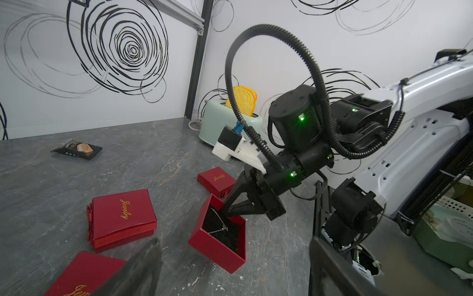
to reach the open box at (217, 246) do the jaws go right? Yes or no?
no

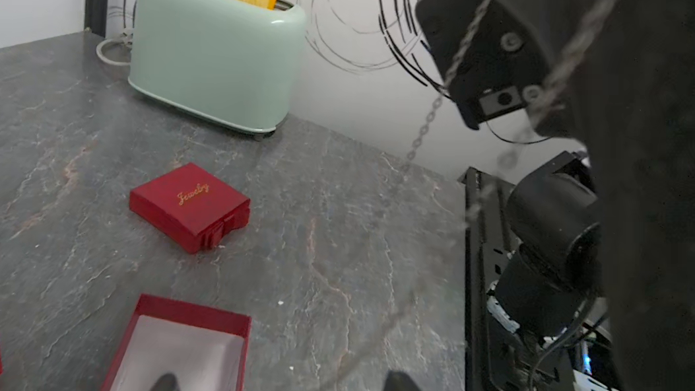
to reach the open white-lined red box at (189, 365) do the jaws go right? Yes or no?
no

